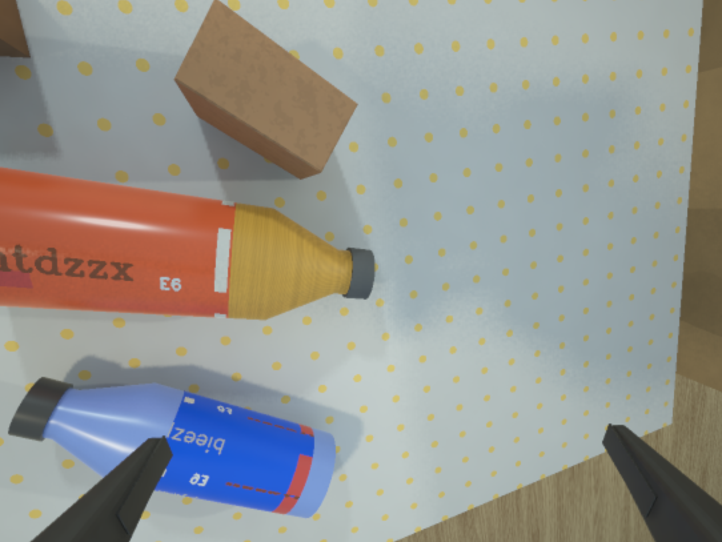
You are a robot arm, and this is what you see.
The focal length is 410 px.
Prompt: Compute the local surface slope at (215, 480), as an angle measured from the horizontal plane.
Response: 3 degrees.

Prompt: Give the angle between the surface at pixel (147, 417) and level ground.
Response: 47 degrees.

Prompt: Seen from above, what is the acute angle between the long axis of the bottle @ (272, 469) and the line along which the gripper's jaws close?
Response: 29 degrees.

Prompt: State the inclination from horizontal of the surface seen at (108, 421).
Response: 41 degrees.

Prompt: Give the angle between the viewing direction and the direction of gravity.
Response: 17 degrees.

